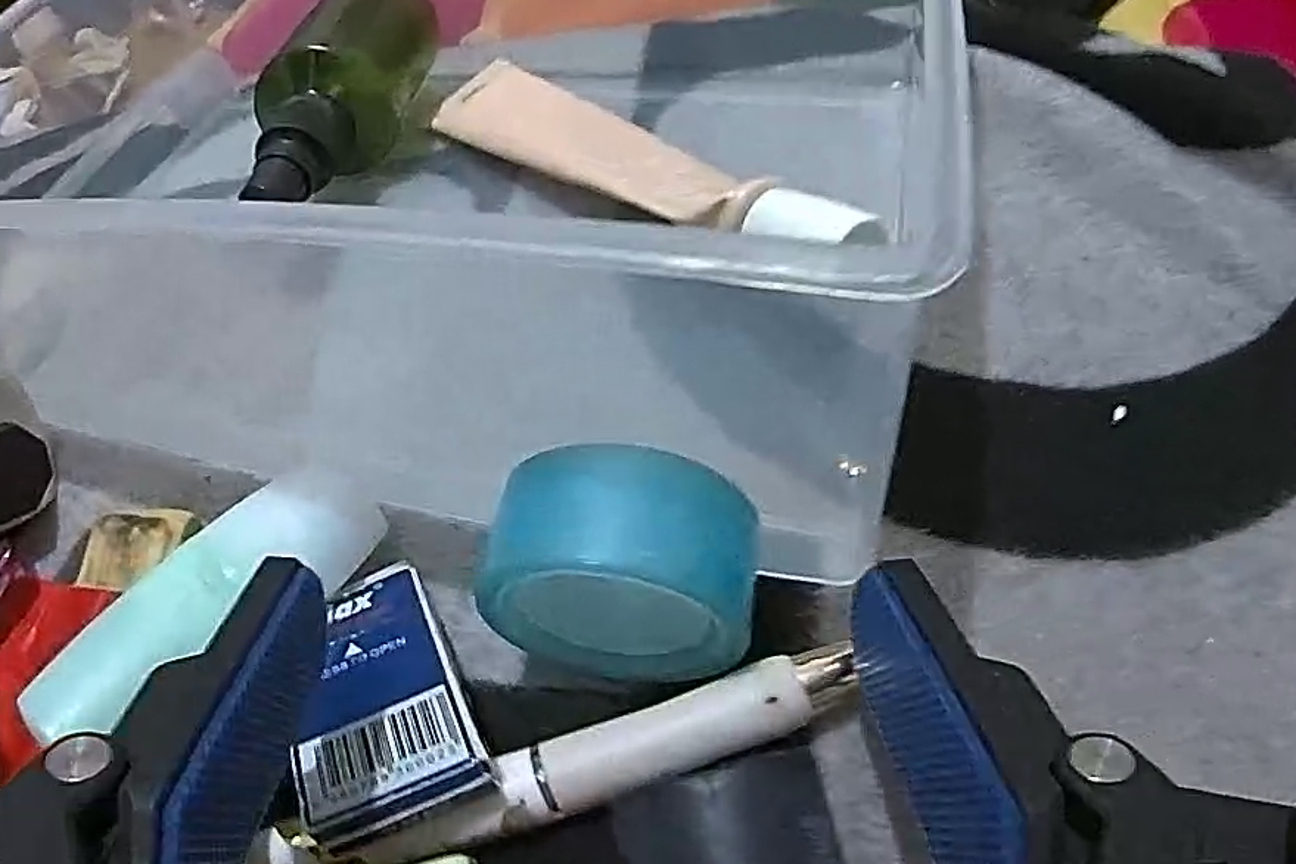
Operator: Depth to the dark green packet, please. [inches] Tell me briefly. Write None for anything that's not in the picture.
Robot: None
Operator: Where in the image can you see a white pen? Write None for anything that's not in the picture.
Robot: (x=676, y=734)
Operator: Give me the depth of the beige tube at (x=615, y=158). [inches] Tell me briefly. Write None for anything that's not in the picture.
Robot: Looks like 8.3 inches.
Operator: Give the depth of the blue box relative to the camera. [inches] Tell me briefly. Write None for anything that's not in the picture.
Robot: Looks like 4.8 inches.
